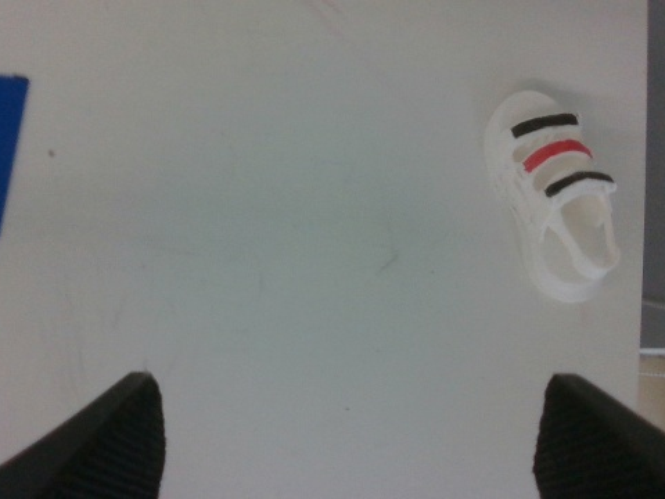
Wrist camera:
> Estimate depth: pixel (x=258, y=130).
15.6 inches from the camera.
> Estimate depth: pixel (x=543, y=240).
14.7 inches from the camera.
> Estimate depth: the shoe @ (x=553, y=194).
13.9 inches from the camera.
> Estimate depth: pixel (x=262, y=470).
14.4 inches from the camera.
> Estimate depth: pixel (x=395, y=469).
14.6 inches from the camera.
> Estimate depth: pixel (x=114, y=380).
14.4 inches from the camera.
